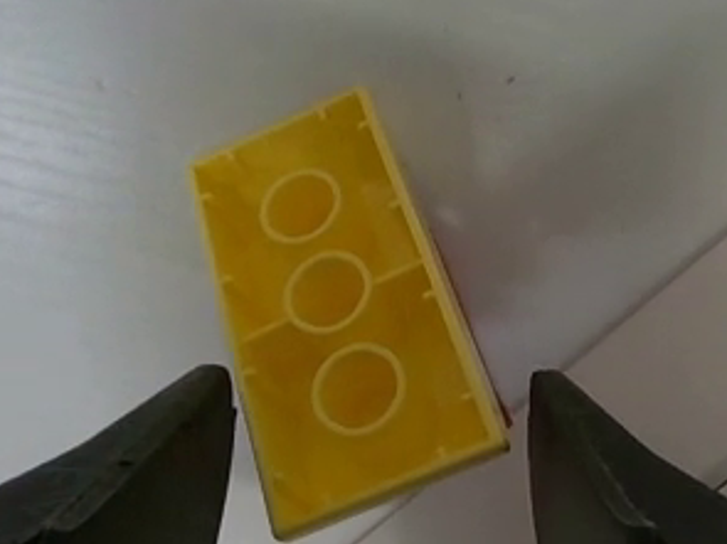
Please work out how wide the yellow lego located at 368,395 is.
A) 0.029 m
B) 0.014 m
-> A
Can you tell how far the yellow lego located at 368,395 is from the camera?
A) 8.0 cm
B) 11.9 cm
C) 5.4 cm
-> B
